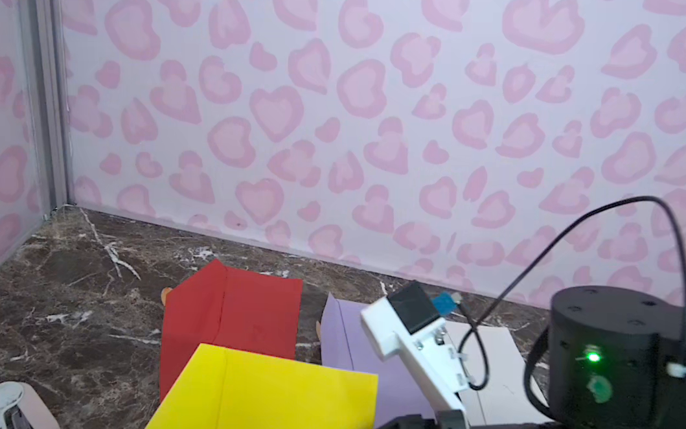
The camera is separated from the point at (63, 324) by 45.8 centimetres.
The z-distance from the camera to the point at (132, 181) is 65.0 centimetres.
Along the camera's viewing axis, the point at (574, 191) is 64.6 centimetres out.
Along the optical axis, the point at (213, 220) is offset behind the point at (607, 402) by 46.9 centimetres.
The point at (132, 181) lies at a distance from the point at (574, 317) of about 61.8 centimetres.
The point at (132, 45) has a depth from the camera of 55.9 centimetres.
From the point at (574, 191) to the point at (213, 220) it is 54.6 centimetres.
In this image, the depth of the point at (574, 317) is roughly 21.9 centimetres.
